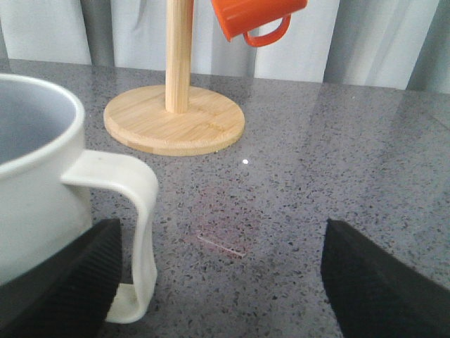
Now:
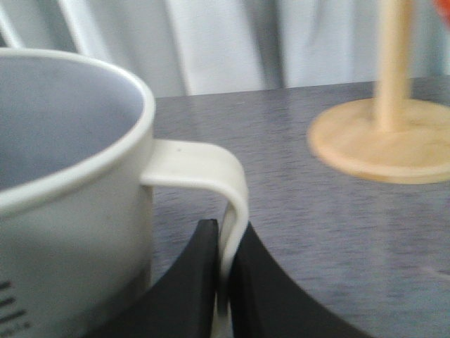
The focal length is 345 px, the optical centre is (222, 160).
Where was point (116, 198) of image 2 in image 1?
moved
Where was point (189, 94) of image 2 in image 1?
[5, 56]
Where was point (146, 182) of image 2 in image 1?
moved
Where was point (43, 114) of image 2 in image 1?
out of view
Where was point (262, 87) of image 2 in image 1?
[86, 61]
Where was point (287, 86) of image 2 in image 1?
[113, 65]
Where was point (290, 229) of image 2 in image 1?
hidden
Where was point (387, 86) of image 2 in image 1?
[168, 71]
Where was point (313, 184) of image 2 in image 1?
hidden
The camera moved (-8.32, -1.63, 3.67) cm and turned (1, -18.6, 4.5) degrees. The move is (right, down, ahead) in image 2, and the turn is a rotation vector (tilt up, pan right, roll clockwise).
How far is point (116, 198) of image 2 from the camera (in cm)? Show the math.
In image 1: it moved, so can't triangulate
Depth by eye ≈ 7.3 cm
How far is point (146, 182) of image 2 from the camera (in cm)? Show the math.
In image 1: it moved, so can't triangulate
Depth by eye ≈ 7.8 cm
